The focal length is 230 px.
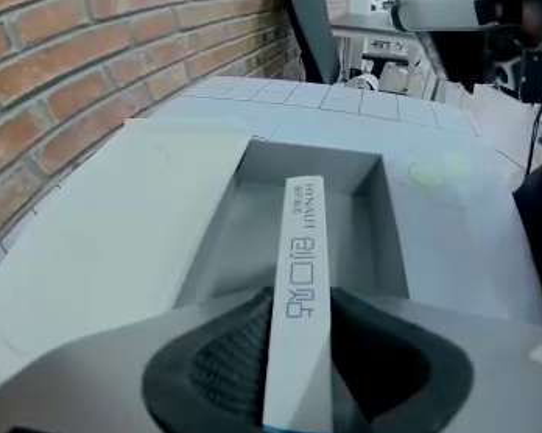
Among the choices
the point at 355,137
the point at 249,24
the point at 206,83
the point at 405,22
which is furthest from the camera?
the point at 249,24

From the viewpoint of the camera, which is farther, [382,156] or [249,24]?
[249,24]

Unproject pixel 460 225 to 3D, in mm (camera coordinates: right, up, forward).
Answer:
(189, -16, 196)

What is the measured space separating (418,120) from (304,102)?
204mm

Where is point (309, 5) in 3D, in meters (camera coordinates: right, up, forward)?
(0.124, 0.775, 0.648)

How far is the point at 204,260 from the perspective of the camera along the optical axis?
0.598 ft

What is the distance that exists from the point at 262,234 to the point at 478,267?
0.200 m

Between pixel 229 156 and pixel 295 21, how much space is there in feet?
2.329

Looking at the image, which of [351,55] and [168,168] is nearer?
[168,168]

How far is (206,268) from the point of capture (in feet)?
0.626

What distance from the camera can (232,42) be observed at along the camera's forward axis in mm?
553

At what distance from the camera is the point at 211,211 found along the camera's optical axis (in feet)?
0.491

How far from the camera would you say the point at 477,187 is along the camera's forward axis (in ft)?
0.729

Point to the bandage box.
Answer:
[301,288]

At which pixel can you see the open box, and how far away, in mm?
(343, 195), 231 mm

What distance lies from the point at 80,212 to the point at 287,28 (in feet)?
3.367

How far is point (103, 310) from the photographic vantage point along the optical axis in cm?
10.9

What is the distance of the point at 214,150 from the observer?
0.187 meters

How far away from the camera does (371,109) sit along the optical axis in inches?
13.95
